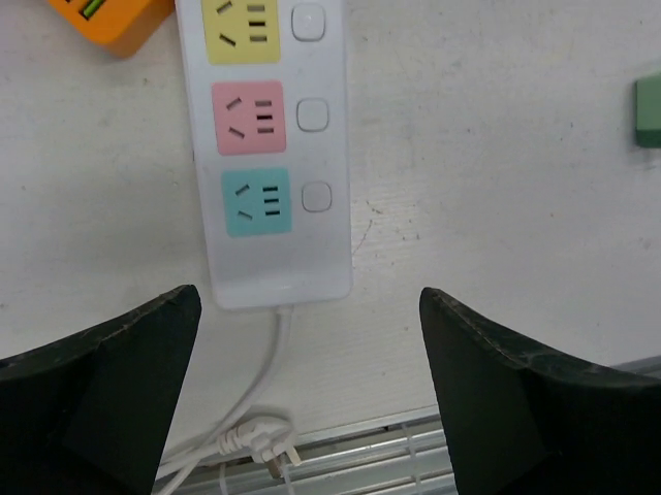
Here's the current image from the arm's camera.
i need the depth for the spot at pixel <135, 185>
a) 406 mm
b) 723 mm
c) 128 mm
d) 228 mm
d) 228 mm

i need the depth for the spot at pixel <530, 451>
a) 47 mm
b) 21 mm
c) 31 mm
d) 70 mm
d) 70 mm

i need the depth for the spot at pixel <633, 146>
a) 268 mm
b) 155 mm
a) 268 mm

i need the depth for the spot at pixel <356, 344>
a) 280 mm
b) 547 mm
a) 280 mm

i need the depth for the spot at pixel <269, 96>
a) 198 mm
b) 112 mm
a) 198 mm

i need the depth for the spot at pixel <308, 402>
a) 1525 mm
b) 502 mm
c) 288 mm
d) 875 mm
c) 288 mm

